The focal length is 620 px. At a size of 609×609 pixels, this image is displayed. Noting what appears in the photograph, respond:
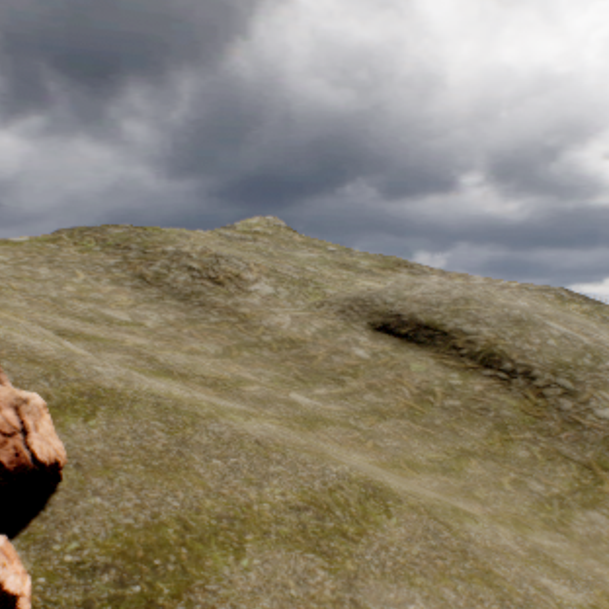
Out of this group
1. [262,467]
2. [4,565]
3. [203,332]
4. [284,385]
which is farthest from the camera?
[203,332]

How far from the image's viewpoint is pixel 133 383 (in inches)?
403

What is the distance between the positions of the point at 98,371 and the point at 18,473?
4.20 m

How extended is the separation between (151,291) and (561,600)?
23096mm

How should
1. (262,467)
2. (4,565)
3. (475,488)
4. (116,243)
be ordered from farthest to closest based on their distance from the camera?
(116,243)
(475,488)
(262,467)
(4,565)

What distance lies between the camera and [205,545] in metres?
6.63

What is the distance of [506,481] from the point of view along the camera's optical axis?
17.1 meters

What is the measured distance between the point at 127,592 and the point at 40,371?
462 centimetres

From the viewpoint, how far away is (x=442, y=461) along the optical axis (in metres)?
17.3

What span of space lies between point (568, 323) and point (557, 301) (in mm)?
12819

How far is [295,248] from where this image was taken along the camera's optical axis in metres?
54.9

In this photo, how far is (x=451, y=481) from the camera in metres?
16.0

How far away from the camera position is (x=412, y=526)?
29.4 ft

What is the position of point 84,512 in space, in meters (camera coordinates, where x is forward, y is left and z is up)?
(6.57, 2.37, -2.28)

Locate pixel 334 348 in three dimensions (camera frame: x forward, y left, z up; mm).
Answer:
(25705, -1247, -1962)

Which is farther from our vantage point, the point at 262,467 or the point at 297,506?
the point at 262,467

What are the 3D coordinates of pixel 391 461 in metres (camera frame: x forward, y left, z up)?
(16.09, -2.28, -4.21)

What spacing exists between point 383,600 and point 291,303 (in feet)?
84.8

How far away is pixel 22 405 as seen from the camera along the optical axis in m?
6.59

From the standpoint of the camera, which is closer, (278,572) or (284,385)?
(278,572)

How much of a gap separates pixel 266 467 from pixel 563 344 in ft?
70.7

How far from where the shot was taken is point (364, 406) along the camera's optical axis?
20.6 meters

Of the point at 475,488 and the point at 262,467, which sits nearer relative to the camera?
the point at 262,467
